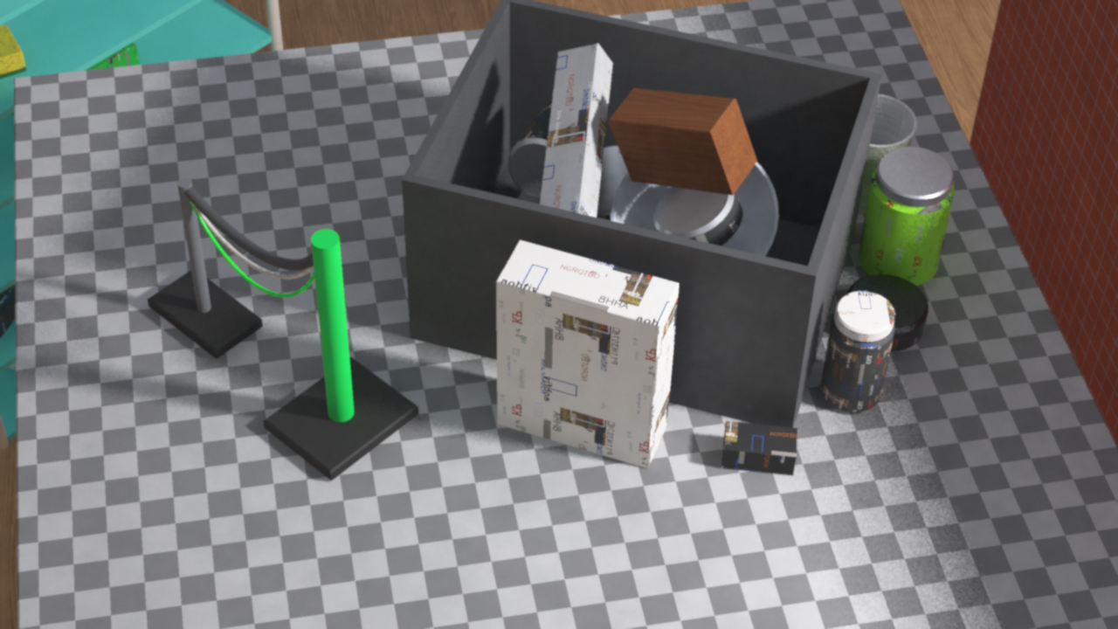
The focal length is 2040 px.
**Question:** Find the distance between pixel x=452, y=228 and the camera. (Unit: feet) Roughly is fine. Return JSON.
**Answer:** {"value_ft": 6}

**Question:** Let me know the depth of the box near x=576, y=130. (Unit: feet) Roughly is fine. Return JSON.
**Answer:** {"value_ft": 7}

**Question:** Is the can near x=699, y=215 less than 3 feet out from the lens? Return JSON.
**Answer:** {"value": false}

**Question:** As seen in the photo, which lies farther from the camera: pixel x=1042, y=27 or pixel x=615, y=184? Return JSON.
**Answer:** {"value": "pixel x=1042, y=27"}

